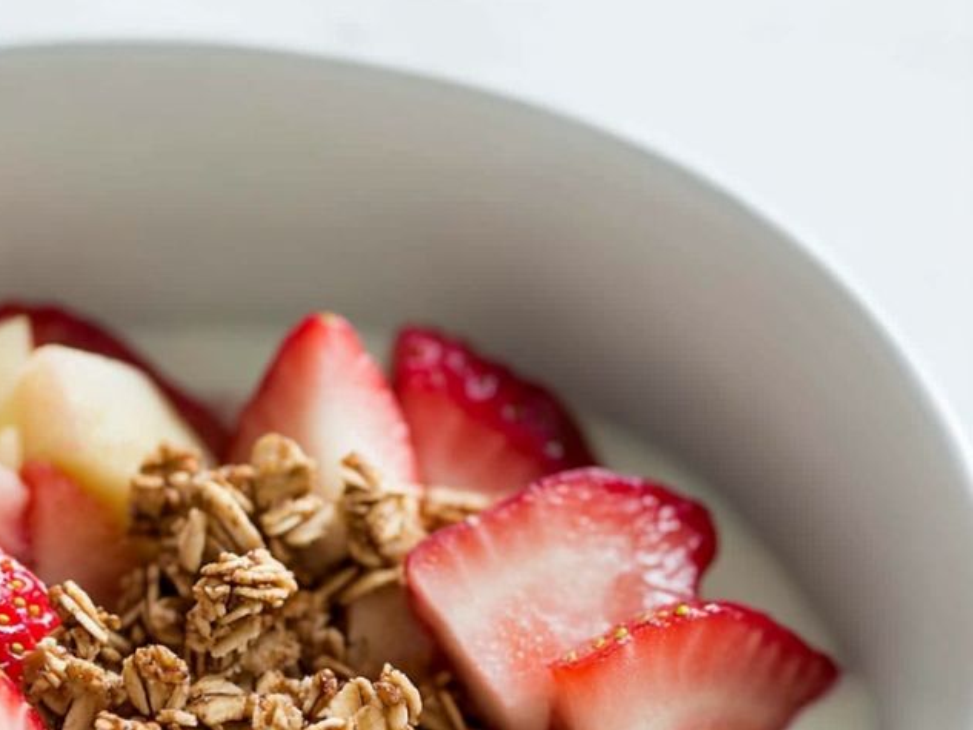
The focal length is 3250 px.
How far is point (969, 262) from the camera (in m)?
0.428
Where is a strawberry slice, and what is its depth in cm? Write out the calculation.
Pixel: (552, 581)
Edges: (448, 649), (692, 500)
Size in pixels = √((692 - 448)² + (649 - 500)²) = 286 px
Physical size ≈ 3.0 cm
Depth = focal length · physical size / size in pixels = 3250 · 3.0 / 286 = 34.1 cm
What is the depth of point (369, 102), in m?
0.372
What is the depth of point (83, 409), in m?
0.349
